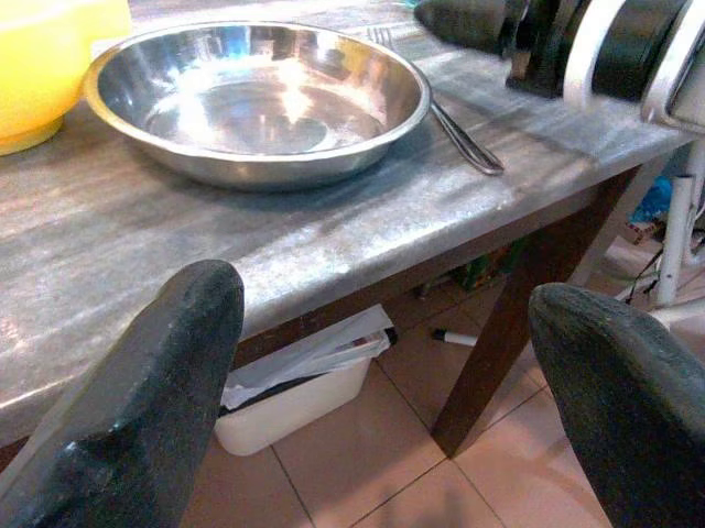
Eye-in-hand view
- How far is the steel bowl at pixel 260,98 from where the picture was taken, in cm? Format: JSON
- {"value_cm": 26.0}
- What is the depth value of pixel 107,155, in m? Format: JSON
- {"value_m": 0.215}
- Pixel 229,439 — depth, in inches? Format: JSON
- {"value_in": 29.2}
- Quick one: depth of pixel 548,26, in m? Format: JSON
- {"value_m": 0.217}
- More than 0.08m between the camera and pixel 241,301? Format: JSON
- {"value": true}
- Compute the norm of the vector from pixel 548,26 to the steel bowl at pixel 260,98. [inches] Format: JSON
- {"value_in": 6.2}
